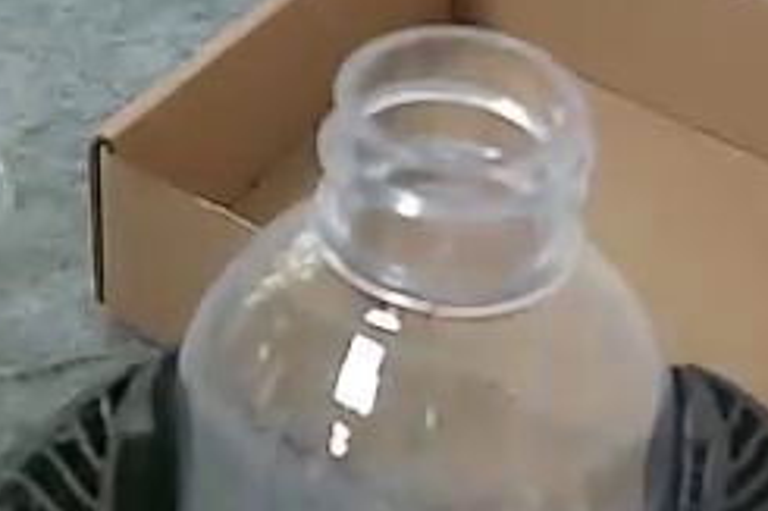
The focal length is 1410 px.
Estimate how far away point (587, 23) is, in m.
0.41
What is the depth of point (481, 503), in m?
0.12
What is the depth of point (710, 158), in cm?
39.6
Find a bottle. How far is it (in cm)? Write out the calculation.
Position in the image: (424, 377)
Opposite edges: (183, 445), (647, 445)
Span in the image = 647 - 183 = 464 px
Real span ~ 3.9 cm
Distance from the camera = focal length * real span / span in the image = 1410 * 3.9 / 464 = 11.9 cm
